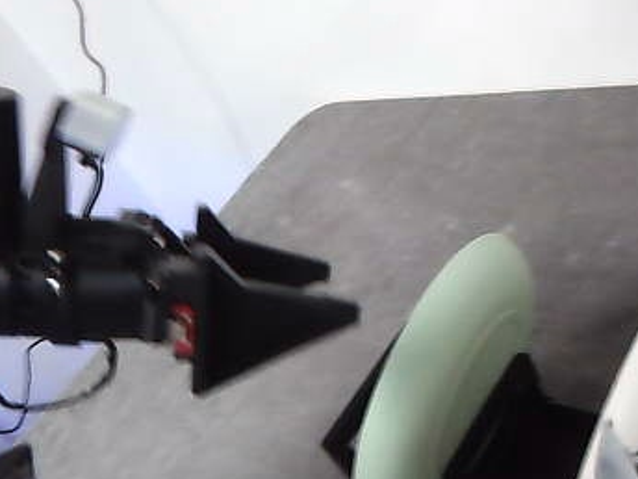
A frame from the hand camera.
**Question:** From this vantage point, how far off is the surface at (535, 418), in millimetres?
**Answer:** 575 millimetres

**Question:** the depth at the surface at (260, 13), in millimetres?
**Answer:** 1066 millimetres

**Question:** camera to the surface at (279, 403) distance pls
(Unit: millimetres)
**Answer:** 747 millimetres

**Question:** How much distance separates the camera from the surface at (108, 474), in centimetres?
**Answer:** 78.9 centimetres

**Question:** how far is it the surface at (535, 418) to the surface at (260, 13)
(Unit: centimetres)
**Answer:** 67.3 centimetres

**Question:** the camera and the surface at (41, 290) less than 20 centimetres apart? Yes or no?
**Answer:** No

